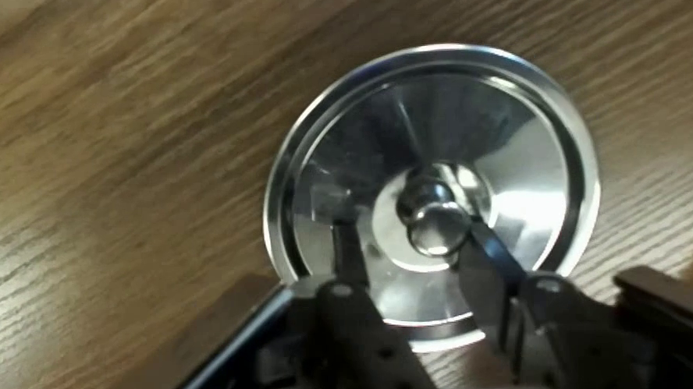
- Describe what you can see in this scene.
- A round, shiny silver lid with a knob in the middle lies on a brown wood-grain surface. The dark fingers of a gripper reach in from the bottom of the view, close to the knob.
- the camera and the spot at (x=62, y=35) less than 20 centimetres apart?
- Yes.
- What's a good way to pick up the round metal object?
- Grip it by the central knob.
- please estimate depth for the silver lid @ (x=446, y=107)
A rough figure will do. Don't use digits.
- Sixteen centimetres.
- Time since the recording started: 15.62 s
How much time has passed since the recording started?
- 15.62 seconds have passed since the recording started.
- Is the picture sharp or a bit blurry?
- A bit blurry.
